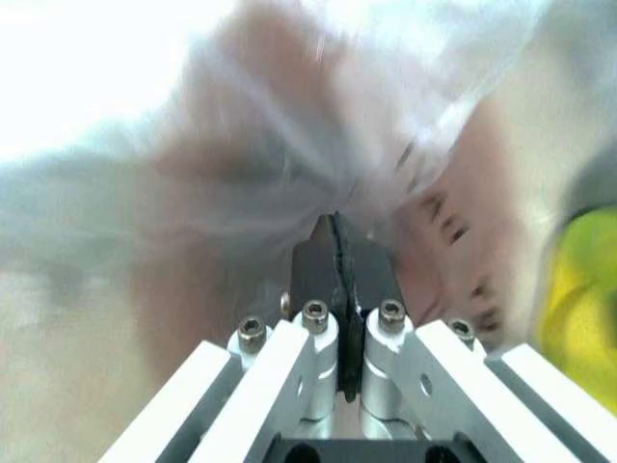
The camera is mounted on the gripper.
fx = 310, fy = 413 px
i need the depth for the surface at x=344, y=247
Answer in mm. I'd say 117 mm.
